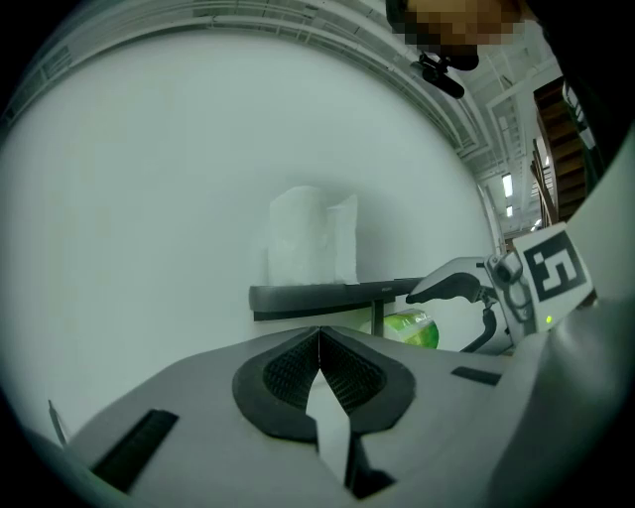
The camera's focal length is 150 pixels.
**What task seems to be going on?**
Handling items at a small dark shelf or stand with grippers

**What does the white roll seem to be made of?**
It seems to be made of soft paper, like paper towel.

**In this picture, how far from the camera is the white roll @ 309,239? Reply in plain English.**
The picture puts the white roll @ 309,239 at a depth of 0.141m.

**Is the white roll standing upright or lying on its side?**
The white roll is standing upright.

